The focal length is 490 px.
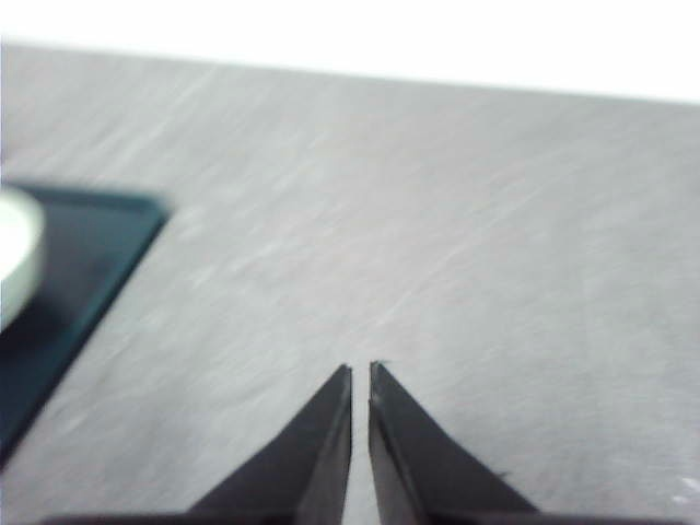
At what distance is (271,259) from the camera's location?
0.39 meters

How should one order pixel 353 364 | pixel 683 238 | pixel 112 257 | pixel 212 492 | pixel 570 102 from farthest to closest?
pixel 570 102
pixel 683 238
pixel 112 257
pixel 353 364
pixel 212 492

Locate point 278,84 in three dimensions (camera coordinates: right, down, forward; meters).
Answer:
(-0.104, -0.227, 0.637)

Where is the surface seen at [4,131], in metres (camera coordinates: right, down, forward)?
(-0.366, -0.134, 0.511)

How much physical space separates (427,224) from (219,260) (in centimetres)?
17.8

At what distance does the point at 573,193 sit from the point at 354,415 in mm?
328

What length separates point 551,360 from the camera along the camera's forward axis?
1.072 feet

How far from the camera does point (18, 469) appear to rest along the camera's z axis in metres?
0.25

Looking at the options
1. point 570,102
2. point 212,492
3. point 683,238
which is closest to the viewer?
point 212,492

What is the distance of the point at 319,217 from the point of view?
43.2 cm

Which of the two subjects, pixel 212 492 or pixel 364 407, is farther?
pixel 364 407

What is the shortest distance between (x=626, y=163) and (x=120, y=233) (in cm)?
50.3

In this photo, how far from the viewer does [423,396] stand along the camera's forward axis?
0.30 metres

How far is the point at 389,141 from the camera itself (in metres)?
0.54

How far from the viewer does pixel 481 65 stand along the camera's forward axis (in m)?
0.66

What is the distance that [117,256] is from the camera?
372 mm

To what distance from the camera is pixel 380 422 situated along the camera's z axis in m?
0.10

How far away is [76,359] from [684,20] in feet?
2.39

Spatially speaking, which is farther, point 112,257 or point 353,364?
point 112,257

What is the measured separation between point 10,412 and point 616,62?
722mm

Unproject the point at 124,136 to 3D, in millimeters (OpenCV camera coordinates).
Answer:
(-245, -130, 518)

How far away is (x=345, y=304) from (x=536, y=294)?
145 mm

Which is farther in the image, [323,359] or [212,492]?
[323,359]
